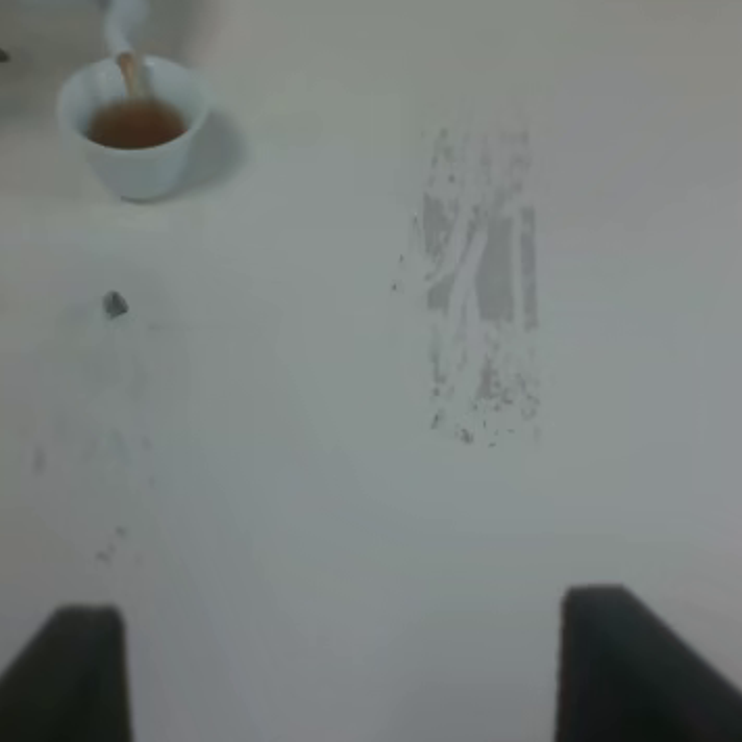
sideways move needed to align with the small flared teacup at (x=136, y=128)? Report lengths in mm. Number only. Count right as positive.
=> -53
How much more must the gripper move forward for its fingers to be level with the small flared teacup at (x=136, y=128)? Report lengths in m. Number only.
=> 0.402
